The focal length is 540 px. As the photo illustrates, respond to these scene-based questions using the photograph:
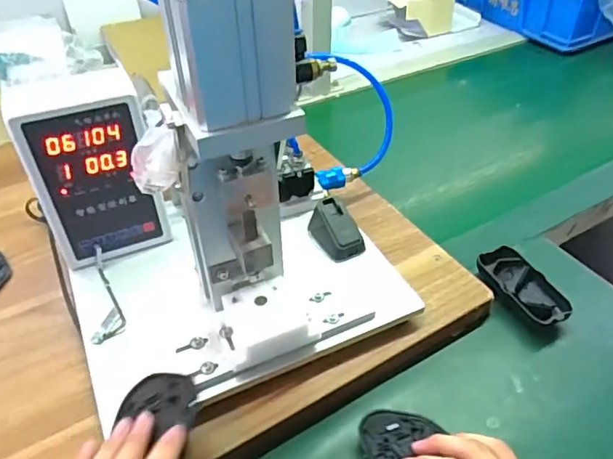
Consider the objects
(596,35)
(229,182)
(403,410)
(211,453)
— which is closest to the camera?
(229,182)

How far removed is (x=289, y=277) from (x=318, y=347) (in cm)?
7.4

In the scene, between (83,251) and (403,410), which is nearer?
(403,410)

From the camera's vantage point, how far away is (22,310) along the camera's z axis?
57.4 centimetres

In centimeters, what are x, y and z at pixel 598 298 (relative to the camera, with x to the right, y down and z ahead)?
(33.1, 7.9, 59.8)

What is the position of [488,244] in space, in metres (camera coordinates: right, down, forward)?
(0.228, 0.019, 0.669)

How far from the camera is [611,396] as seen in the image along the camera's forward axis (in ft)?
1.668

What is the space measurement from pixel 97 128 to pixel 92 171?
0.043 metres

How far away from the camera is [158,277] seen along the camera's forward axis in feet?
1.961

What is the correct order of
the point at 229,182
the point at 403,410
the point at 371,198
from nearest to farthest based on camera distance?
the point at 229,182 → the point at 403,410 → the point at 371,198

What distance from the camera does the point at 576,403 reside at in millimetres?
504

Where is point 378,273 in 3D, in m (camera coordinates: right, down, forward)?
(0.075, 0.046, 0.558)

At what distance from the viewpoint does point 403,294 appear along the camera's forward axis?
533 millimetres

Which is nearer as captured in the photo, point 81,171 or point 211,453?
point 211,453

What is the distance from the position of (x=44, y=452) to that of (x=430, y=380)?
0.342 meters

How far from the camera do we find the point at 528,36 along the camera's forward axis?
115.8cm

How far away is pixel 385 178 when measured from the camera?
0.908m

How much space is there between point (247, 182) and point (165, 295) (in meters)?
0.211

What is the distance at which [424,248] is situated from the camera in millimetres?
618

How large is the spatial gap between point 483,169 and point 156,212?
52.1 centimetres

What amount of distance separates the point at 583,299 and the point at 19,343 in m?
0.594

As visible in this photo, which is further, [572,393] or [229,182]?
[572,393]

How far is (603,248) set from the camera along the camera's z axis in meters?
1.290
